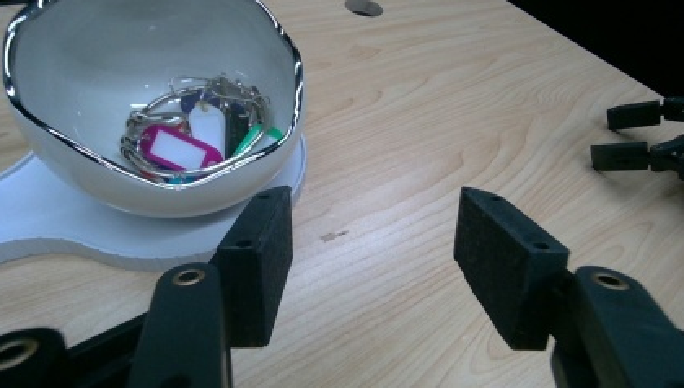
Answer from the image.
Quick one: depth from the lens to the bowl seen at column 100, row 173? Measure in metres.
Approximately 0.14 m.
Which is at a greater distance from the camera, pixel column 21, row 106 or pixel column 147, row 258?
Pixel column 147, row 258, I'd say.
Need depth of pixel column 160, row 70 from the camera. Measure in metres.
About 0.23 m from the camera.
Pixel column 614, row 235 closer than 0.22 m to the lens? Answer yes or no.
No
